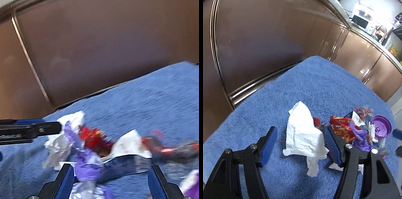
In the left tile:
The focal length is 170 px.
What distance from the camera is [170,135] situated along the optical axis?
0.854 ft

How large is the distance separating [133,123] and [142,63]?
269mm

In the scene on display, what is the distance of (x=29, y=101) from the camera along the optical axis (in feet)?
1.615

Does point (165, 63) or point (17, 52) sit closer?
point (17, 52)

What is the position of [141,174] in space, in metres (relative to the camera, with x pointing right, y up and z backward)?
(0.059, -0.105, -0.216)

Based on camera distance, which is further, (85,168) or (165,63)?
(165,63)

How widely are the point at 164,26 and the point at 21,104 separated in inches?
19.90

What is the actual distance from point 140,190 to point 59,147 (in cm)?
14.3

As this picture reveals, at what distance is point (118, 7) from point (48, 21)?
0.612ft

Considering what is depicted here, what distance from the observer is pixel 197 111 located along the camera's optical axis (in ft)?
0.937

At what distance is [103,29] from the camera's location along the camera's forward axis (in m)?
0.436

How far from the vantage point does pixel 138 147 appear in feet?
0.704

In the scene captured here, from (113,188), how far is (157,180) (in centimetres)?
14.3

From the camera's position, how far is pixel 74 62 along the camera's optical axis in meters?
0.468

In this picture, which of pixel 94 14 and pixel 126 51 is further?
pixel 126 51

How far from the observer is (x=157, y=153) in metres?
0.216

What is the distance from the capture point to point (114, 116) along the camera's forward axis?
13.35 inches

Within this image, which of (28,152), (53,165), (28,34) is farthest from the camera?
(28,34)

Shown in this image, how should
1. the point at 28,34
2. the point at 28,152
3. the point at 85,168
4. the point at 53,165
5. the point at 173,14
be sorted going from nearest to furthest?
the point at 85,168
the point at 53,165
the point at 28,152
the point at 28,34
the point at 173,14

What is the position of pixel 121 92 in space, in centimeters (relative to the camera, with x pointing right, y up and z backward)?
(5.4, 1.7, -40.6)

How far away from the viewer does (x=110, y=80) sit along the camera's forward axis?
1.709 ft

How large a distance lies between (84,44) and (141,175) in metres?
0.363

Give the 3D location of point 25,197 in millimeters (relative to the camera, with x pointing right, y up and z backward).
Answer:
(-128, -156, -225)
